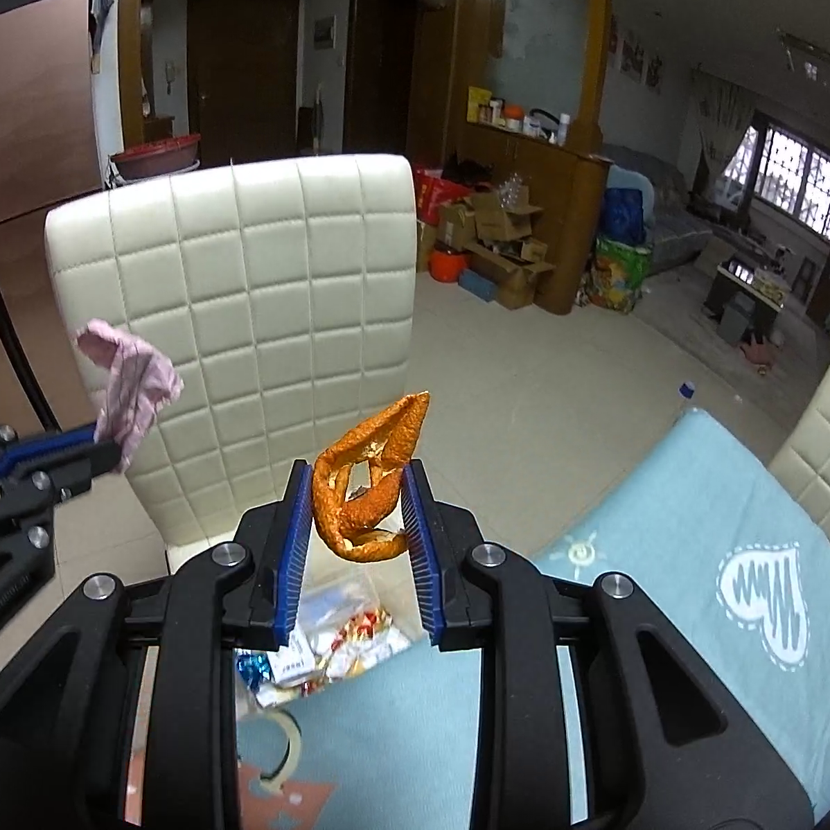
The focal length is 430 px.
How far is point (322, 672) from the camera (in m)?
0.425
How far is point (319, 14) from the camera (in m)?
2.756
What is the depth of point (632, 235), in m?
2.059
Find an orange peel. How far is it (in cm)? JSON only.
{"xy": [384, 440], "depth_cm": 12.7}
